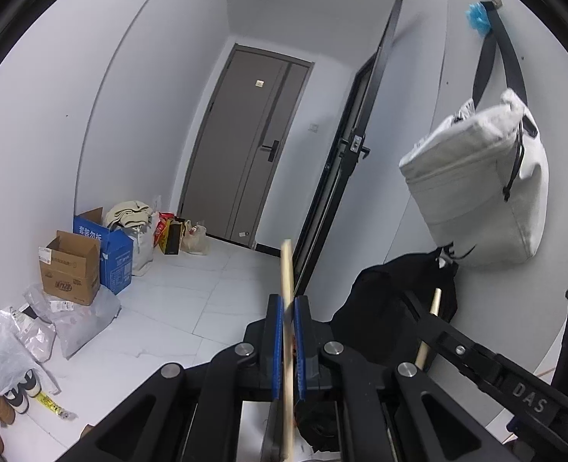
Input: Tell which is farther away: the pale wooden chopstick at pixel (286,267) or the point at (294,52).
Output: The point at (294,52).
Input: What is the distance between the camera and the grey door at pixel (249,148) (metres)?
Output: 2.16 m.
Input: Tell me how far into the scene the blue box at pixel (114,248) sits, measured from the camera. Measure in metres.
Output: 0.91 m.
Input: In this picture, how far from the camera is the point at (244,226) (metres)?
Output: 2.36 m.
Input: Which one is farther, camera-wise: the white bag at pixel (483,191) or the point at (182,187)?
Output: The point at (182,187).
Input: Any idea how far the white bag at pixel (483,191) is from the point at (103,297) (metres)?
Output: 1.22 m.
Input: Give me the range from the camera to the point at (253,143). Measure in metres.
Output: 2.14 m.
